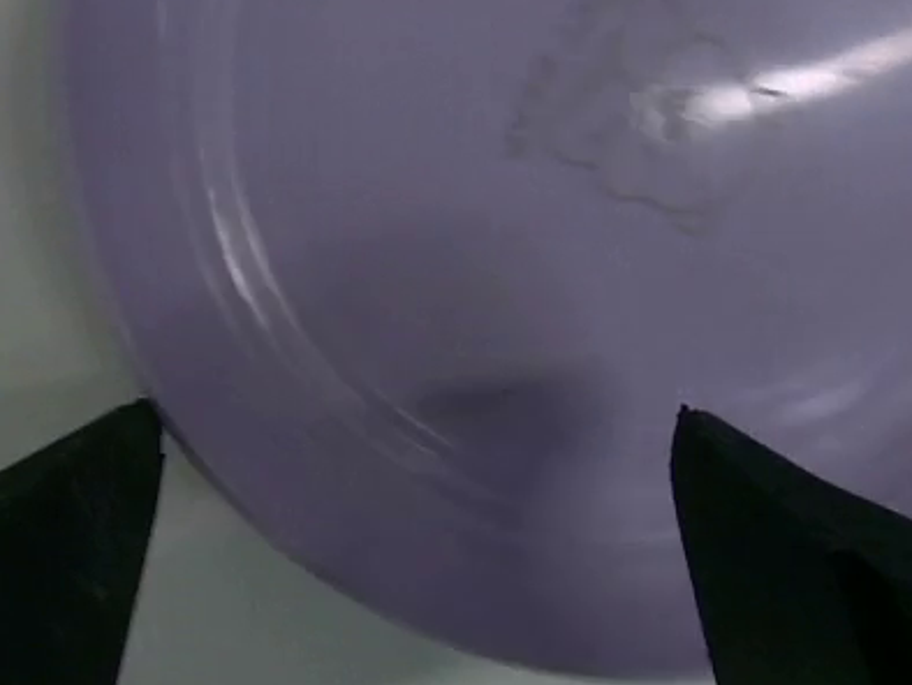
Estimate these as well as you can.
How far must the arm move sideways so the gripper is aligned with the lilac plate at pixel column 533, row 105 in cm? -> Right 2.0 cm
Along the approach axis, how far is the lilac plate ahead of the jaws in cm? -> Around 5.1 cm
